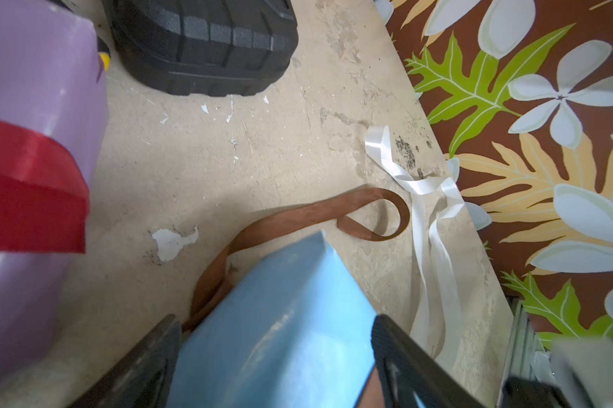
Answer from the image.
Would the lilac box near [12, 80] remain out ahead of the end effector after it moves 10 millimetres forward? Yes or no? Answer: Yes.
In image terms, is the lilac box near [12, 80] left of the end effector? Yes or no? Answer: Yes.
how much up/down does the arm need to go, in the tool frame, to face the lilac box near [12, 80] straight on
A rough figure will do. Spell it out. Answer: Up eighty-five millimetres.
